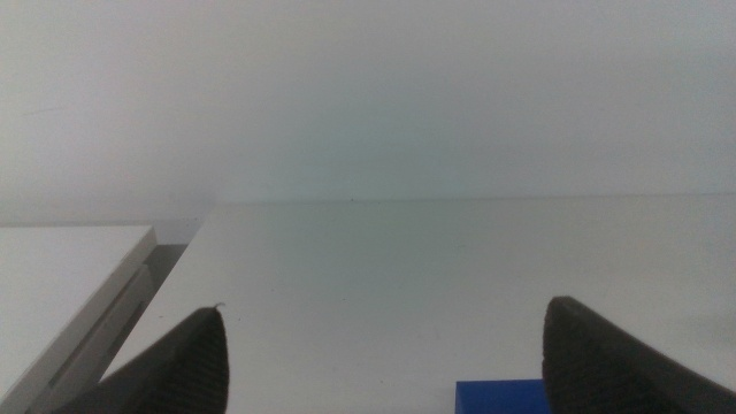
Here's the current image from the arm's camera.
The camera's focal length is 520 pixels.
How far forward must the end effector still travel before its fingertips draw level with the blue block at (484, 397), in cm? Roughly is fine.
14 cm
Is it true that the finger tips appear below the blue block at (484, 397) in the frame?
no
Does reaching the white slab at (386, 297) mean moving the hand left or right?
right
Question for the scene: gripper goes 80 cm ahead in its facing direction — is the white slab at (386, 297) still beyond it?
no
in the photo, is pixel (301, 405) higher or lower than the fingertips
lower
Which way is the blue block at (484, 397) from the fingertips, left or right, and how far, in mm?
right: 63 mm
